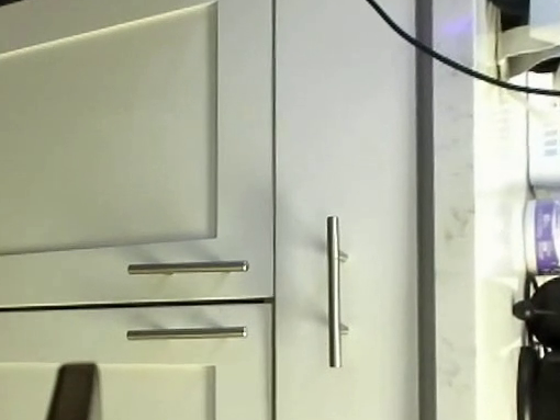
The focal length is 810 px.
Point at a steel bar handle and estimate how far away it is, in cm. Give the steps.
Location: (335, 248)
Endpoints: (336, 216), (338, 366)
Apparent size = sqrt((338 - 336)**2 + (366 - 216)**2) = 150 px
Real size ~ 15.3 cm
Distance from the camera = focal length * real size / apparent size = 810 * 15.3 / 150 = 82.6 cm
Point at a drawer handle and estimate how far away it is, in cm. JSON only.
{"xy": [189, 333], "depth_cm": 93.3}
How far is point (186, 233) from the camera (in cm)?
95.1
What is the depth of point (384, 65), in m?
0.830
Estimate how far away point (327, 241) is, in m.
0.830
